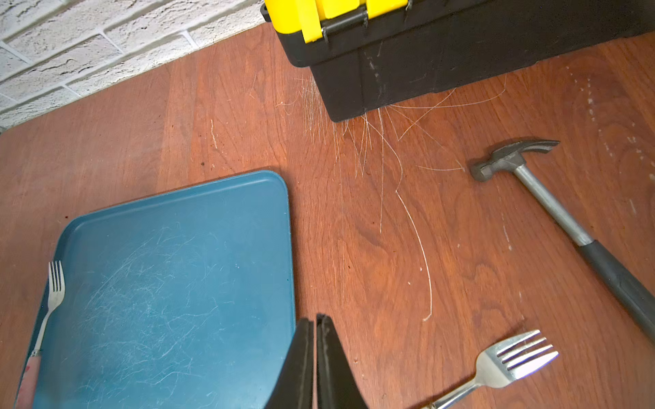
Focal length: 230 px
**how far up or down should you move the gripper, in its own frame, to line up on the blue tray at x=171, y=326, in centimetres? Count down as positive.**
15.2

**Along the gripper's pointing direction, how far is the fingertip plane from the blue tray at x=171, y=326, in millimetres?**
113

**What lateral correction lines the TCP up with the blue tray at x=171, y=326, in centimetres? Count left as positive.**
17.0

